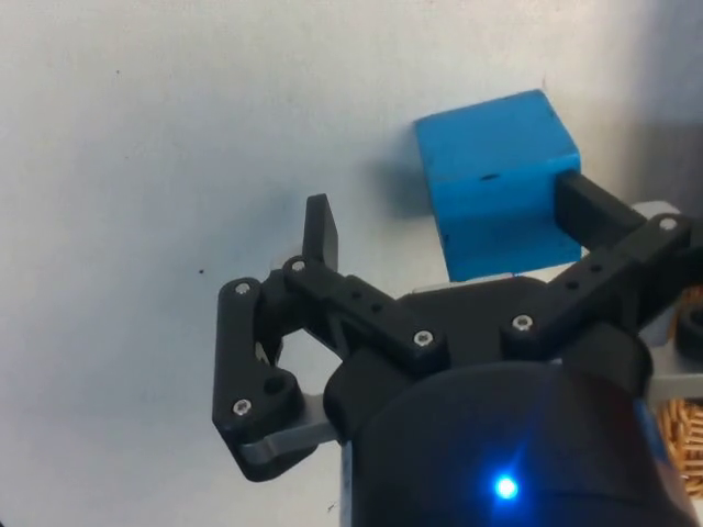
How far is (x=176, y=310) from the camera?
0.330m

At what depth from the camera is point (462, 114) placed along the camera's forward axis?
259 millimetres

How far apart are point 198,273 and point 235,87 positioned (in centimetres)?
9.8

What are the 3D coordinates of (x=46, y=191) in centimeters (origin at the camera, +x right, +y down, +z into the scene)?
(-12.8, -3.5, 28.1)

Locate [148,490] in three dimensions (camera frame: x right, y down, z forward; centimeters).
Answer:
(-13.3, 13.9, 43.6)

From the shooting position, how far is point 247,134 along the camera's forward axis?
10.52 inches

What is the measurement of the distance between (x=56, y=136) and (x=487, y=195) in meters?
0.168

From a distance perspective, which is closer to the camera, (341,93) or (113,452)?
(341,93)

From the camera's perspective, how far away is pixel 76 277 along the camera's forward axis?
1.026ft

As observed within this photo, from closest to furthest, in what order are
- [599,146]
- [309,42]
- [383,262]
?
[309,42]
[599,146]
[383,262]

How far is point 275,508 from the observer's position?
18.11 inches

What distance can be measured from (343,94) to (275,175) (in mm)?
46

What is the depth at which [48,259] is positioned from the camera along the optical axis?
0.305 meters

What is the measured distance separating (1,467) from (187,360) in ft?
0.514

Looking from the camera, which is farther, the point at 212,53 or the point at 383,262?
the point at 383,262

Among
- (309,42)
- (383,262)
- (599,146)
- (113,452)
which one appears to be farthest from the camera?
(113,452)

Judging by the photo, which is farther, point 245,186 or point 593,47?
point 245,186

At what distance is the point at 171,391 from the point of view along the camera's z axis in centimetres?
37.1

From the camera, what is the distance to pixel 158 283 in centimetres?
31.8

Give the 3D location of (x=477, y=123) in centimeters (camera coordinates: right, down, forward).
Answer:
(4.7, -5.7, 25.3)

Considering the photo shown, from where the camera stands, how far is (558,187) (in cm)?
22.6

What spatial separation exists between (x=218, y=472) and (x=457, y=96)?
0.939ft

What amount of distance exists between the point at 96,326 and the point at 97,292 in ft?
0.078
